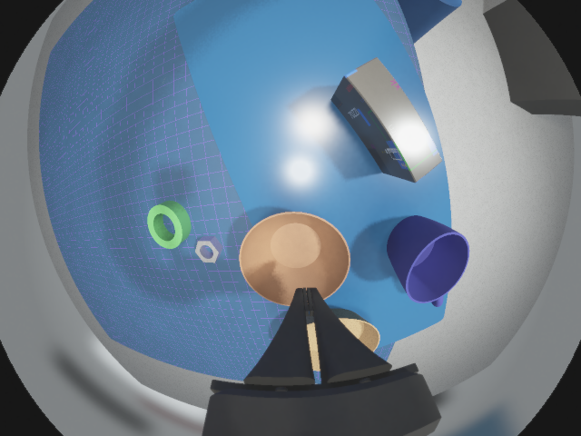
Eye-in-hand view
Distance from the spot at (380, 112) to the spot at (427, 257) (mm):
176 millimetres
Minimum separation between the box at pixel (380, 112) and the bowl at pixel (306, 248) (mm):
64 millimetres
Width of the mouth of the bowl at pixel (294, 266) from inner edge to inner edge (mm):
92 millimetres
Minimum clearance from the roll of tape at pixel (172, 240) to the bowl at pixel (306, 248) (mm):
74 millimetres
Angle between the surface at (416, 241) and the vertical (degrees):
3°
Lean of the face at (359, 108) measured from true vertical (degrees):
0°
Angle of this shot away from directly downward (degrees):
19°
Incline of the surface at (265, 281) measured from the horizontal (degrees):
61°
